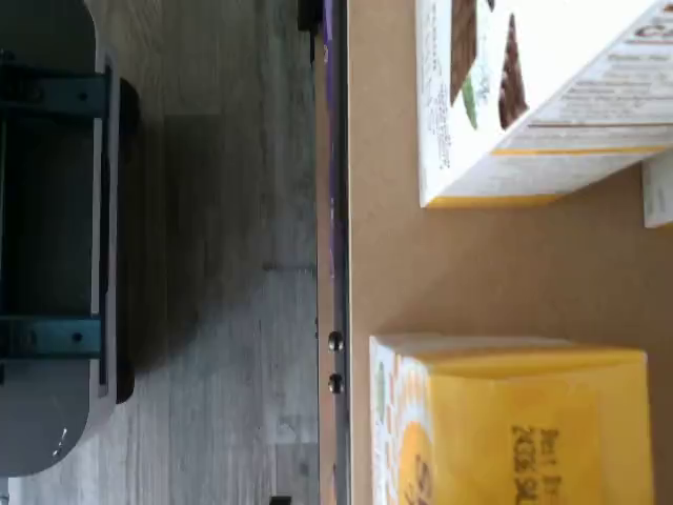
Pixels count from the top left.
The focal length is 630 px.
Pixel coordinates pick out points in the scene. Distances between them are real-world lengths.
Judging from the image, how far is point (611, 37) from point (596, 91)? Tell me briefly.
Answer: Around 0.9 inches.
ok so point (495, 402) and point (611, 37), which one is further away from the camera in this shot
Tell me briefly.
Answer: Probably point (495, 402).
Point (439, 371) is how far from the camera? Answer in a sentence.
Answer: I'd say 4.9 inches.
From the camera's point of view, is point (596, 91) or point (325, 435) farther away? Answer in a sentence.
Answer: I'd go with point (325, 435).
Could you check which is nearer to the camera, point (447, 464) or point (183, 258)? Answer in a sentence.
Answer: I'd say point (447, 464).
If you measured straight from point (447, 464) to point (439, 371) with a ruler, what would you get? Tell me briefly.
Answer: 0.7 inches or so.
